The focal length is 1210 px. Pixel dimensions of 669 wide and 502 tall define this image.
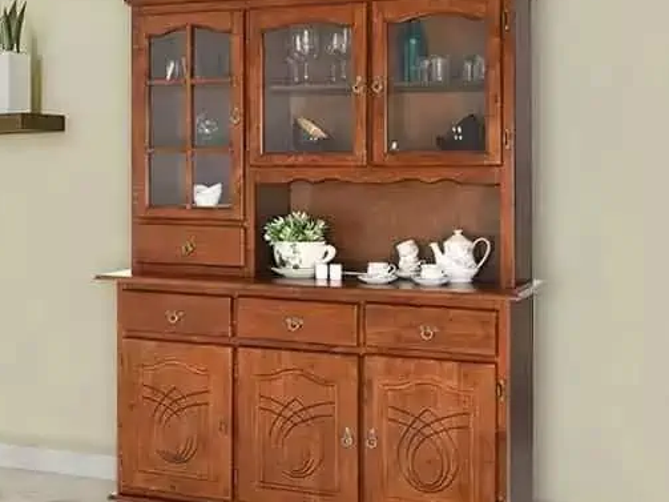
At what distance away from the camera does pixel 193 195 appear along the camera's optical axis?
13.3ft

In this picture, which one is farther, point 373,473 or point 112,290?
point 112,290

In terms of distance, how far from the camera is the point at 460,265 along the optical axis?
3.77 meters

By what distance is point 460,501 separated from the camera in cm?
356

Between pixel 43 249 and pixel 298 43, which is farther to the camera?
pixel 43 249

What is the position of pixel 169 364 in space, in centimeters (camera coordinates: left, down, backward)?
(54, 37, -395)

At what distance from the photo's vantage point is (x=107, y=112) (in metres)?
4.61

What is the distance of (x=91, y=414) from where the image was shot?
4.71 meters

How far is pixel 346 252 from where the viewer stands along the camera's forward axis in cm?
413

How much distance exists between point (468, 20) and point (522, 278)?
2.64 feet

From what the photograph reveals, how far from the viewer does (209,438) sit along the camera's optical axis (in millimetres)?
3893

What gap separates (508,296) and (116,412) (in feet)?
5.62

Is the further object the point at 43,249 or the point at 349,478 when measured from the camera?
the point at 43,249

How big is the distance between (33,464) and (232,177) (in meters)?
1.60

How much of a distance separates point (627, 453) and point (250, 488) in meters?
1.23

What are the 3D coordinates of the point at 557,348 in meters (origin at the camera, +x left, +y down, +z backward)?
(-0.74, 0.32, -3.97)

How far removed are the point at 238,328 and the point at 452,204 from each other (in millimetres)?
816

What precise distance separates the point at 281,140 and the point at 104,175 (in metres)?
1.01

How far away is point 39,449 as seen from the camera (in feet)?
15.7

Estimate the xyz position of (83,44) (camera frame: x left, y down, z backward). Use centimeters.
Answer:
(96, -79, -464)

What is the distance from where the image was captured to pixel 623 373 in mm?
3890
